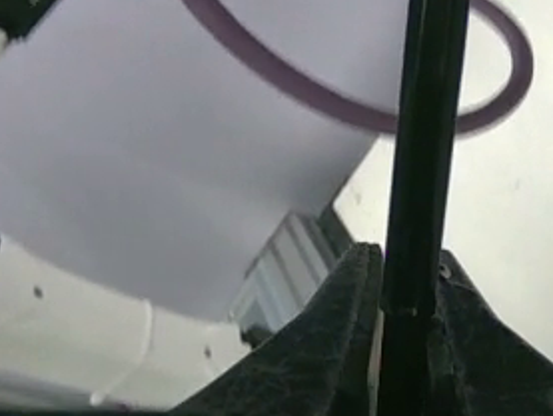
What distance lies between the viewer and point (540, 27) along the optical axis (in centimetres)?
70.5

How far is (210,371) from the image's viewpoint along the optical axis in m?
0.608

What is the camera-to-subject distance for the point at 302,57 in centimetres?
83.7

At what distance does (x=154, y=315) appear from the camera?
586 millimetres

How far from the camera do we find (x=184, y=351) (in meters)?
0.595

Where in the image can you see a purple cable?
(366,115)

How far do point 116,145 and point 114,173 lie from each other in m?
0.029

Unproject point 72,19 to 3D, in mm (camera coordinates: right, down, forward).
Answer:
(-170, -161, 762)

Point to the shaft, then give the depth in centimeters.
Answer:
(444, 35), 11.0 centimeters

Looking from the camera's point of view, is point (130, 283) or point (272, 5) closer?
point (272, 5)

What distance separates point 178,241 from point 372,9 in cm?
30.4

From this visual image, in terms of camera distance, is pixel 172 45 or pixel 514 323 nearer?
pixel 514 323

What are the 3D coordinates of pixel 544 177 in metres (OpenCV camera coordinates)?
(0.205, -0.023, 0.642)

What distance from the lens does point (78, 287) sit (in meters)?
0.547

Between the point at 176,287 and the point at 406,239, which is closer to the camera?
the point at 406,239

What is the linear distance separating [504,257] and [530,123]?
111 mm

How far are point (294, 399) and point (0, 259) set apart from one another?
1.508 feet

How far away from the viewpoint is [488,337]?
9.7 centimetres

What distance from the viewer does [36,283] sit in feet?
1.718
